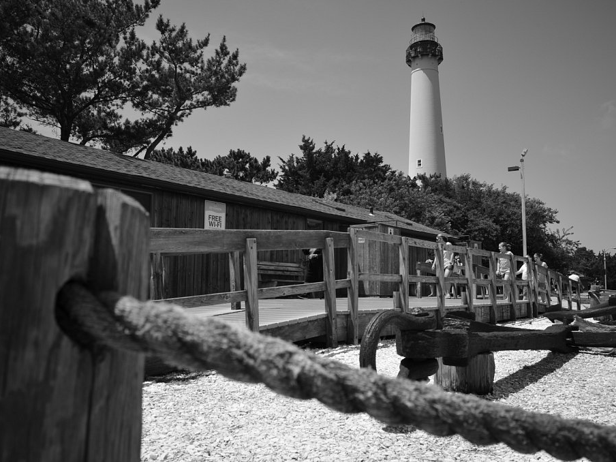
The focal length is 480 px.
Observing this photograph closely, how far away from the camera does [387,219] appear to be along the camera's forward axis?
22565 millimetres

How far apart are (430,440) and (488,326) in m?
1.74

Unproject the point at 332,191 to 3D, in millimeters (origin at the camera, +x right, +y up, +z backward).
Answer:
(1894, 3137, -38088)

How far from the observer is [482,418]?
2.85ft

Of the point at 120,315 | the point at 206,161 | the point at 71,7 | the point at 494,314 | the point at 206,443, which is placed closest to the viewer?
the point at 120,315

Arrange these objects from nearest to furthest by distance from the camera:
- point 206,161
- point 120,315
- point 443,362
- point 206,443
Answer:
point 120,315
point 206,443
point 443,362
point 206,161

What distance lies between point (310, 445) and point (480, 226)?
35.7 metres

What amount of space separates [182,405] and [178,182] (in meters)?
8.59

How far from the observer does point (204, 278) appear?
40.5ft

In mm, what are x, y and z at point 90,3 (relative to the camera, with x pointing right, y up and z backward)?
(-9079, 9473, -19927)

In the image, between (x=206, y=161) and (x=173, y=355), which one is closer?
(x=173, y=355)

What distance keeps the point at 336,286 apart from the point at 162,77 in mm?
18644

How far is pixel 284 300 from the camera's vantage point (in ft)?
35.4

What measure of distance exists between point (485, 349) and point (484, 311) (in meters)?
7.39

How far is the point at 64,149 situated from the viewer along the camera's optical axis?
36.7 feet

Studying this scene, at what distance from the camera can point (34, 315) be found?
2.62ft

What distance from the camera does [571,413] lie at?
394cm

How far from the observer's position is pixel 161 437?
3.04m

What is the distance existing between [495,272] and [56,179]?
11565 millimetres

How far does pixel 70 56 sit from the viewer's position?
19706 mm

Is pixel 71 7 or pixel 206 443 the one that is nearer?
pixel 206 443

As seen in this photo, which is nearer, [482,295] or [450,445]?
[450,445]

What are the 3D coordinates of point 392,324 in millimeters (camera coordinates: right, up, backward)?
(551, -615, -3184)
